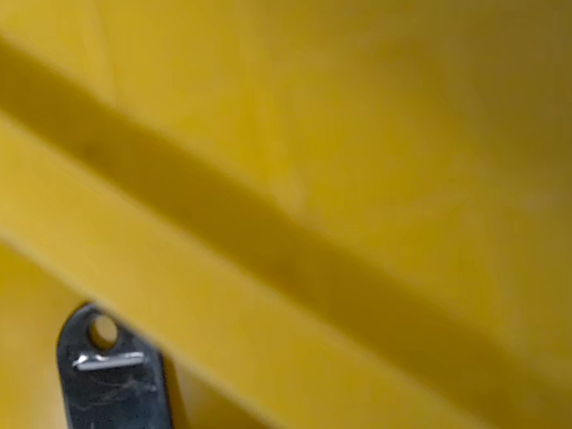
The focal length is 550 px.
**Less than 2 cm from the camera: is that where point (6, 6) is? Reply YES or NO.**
NO.

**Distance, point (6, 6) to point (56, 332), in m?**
0.070 m.

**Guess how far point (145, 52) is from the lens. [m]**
0.051 m.

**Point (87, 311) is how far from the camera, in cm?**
10.0 cm.

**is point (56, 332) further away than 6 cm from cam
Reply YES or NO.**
YES.

